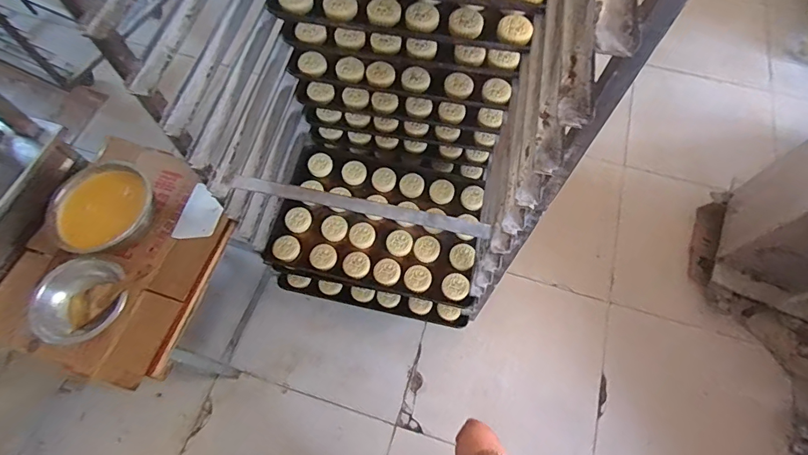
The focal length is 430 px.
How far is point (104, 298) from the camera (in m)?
0.897
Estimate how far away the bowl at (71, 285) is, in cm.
91.4
